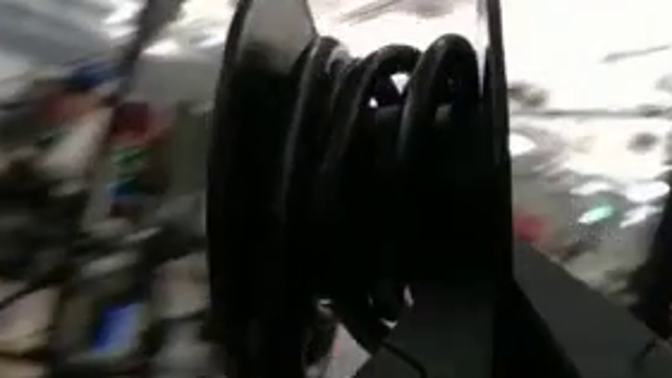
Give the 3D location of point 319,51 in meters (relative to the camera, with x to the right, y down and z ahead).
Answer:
(-0.002, -0.022, 0.125)

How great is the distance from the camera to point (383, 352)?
7.2 cm

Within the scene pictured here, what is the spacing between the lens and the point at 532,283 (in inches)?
3.45

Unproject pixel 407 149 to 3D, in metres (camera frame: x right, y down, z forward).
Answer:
(0.011, -0.006, 0.111)

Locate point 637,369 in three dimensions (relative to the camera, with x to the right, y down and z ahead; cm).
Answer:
(2.6, 1.6, 6.6)

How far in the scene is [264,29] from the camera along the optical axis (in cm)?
12.1

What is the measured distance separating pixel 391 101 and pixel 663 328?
2.215ft

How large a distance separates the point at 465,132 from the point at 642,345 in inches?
1.99

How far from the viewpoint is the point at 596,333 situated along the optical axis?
0.07 m

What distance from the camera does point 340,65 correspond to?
0.12 metres

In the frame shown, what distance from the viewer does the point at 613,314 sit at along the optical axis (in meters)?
0.08

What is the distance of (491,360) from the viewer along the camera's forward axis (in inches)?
2.79

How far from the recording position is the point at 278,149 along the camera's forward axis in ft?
0.39

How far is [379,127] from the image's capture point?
11.8 cm
